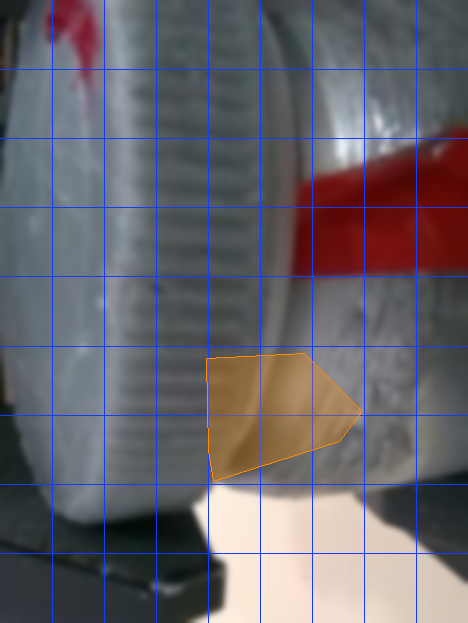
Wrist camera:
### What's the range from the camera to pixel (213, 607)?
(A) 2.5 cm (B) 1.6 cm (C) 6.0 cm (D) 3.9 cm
(C)

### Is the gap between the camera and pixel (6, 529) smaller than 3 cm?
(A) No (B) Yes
(A)

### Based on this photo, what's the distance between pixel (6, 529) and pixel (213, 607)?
1.9 cm

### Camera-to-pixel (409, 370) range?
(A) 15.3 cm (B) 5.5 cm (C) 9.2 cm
(B)

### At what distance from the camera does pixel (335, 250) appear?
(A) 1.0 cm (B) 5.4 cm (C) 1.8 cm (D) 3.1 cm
(B)

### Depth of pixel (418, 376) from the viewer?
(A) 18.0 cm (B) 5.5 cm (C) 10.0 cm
(B)

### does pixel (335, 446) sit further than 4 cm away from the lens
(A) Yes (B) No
(A)

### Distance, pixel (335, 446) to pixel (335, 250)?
1.6 cm

